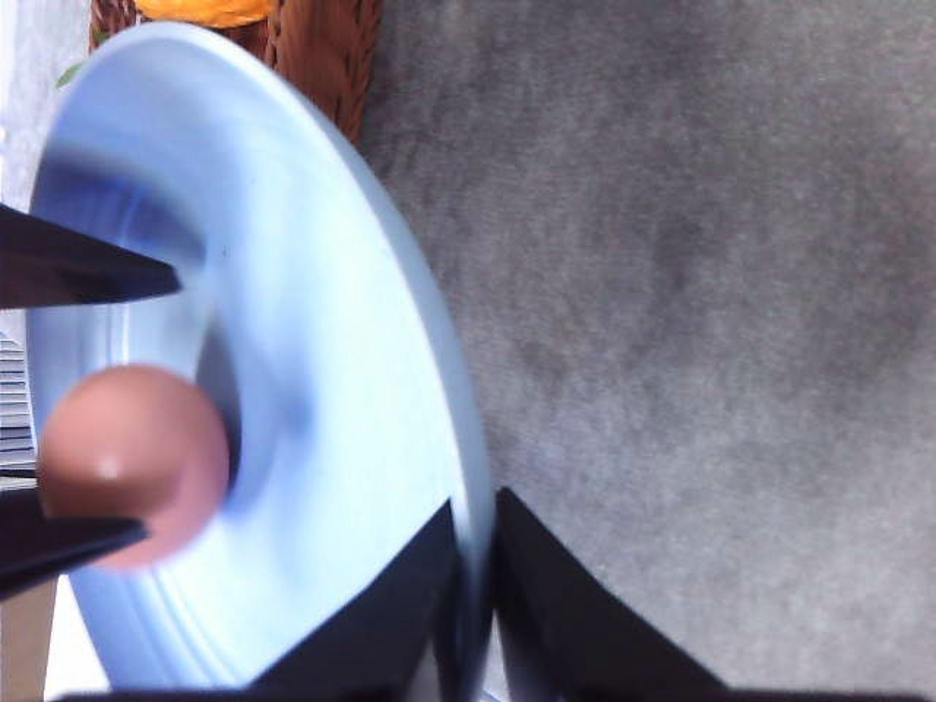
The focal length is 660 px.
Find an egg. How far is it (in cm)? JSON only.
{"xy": [135, 442], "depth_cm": 17.2}
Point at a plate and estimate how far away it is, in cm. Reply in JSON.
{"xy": [186, 157], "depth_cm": 17.1}
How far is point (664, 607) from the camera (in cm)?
20.5
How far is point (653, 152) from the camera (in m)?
0.21
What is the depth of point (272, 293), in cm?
17.0
